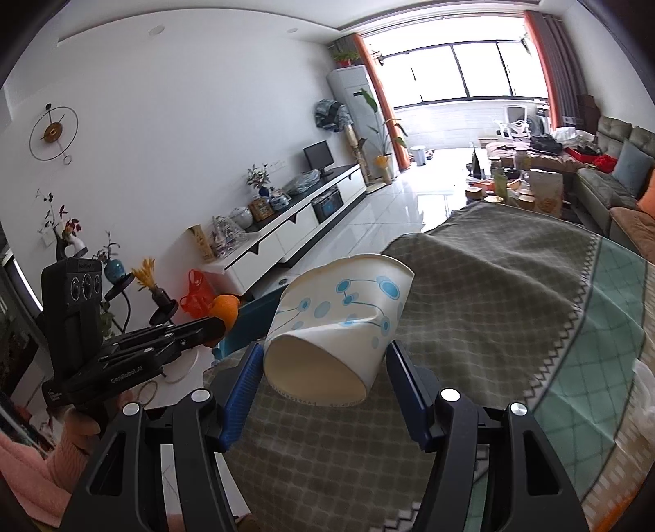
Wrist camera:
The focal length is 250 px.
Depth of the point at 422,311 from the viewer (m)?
It's about 0.216 metres away.
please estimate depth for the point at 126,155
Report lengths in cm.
Somewhere near 113.5 centimetres.
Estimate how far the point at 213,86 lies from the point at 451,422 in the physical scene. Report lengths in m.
Straight line: 2.445 metres.
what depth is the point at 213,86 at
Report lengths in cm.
Its depth is about 150.9 centimetres.
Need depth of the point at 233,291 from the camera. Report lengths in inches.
It's 64.8 inches away.
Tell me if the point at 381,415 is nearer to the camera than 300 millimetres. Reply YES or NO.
YES
